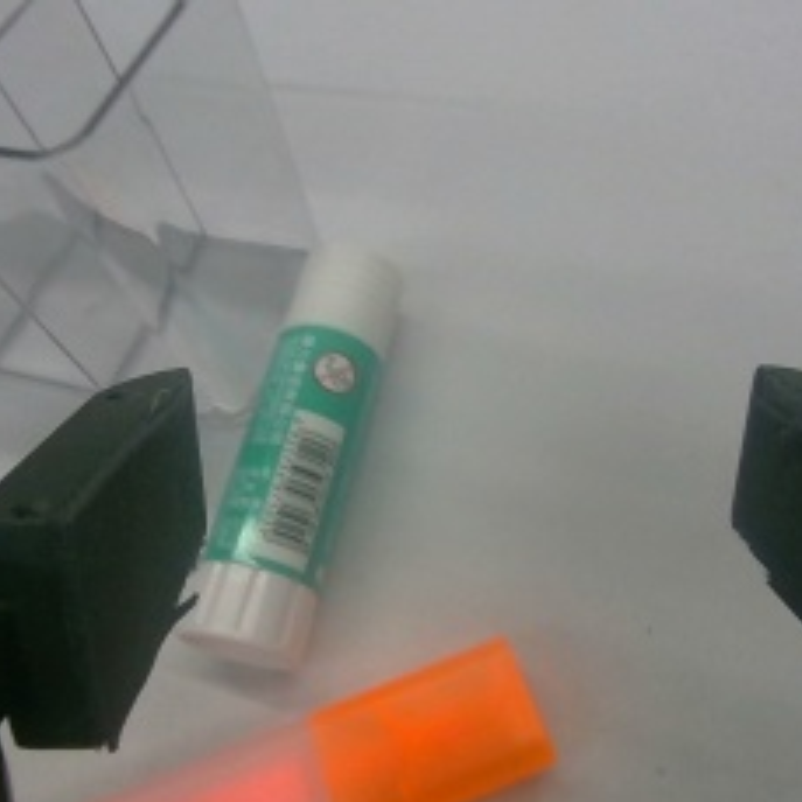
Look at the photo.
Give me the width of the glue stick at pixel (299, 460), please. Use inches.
1.0 inches
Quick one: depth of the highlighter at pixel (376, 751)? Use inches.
5.2 inches
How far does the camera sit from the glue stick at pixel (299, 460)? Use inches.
6.1 inches
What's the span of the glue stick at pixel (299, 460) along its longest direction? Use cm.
9.6 centimetres
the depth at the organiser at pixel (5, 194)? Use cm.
12.8 centimetres
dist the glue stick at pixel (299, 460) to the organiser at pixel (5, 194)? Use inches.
2.8 inches
